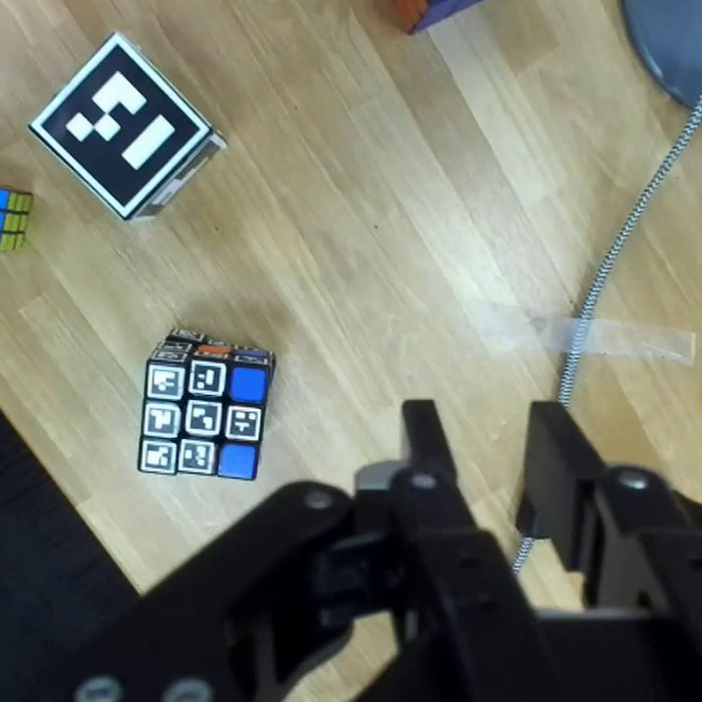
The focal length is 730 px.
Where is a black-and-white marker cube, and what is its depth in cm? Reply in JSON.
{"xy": [121, 129], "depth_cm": 30.5}
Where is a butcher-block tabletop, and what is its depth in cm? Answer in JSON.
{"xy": [375, 258], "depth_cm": 37.6}
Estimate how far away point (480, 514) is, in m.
0.409
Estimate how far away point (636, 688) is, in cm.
8.4
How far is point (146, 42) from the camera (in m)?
0.348
